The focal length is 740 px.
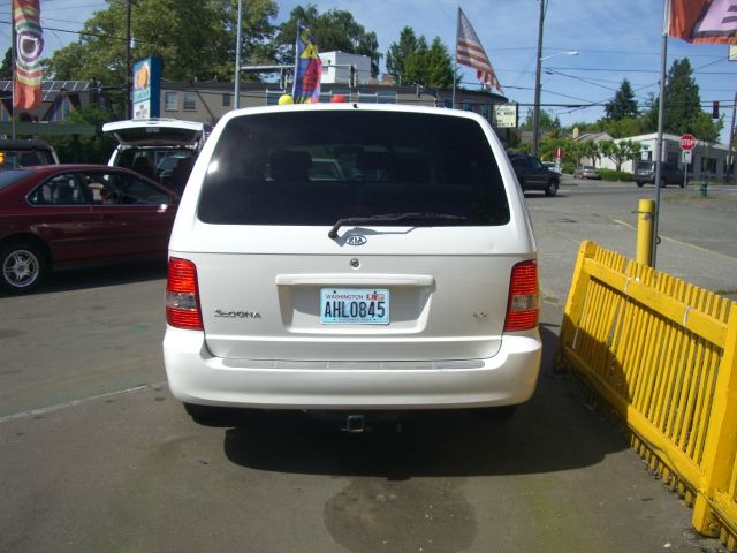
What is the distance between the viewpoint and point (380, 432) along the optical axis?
15.4 ft

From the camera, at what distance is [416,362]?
371cm

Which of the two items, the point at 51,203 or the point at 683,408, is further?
the point at 51,203

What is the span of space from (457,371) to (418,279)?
0.50 m

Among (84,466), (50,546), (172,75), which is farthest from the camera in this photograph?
(172,75)

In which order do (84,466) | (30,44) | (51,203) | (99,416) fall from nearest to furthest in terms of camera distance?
(84,466) < (99,416) < (51,203) < (30,44)

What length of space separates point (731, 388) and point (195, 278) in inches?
102

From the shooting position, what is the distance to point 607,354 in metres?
5.04

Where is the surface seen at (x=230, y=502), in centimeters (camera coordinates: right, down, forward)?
(-70, 115, 377)

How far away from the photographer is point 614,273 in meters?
5.09

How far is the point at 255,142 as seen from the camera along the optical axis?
13.4 ft

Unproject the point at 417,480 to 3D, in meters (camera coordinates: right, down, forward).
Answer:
(0.27, 1.11, 4.03)

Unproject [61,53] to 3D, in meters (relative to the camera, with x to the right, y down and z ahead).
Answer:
(-26.93, -19.55, 64.81)

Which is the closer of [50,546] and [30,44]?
[50,546]

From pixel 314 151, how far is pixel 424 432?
6.30 ft

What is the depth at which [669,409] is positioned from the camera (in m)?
4.07

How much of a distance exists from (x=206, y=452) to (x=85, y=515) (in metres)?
0.90

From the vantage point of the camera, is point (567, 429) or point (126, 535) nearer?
point (126, 535)

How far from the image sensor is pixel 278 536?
11.3ft

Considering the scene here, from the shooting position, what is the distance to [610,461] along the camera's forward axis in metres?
4.32

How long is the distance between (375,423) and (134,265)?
885 cm

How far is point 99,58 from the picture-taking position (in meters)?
60.0

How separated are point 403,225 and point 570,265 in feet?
26.0
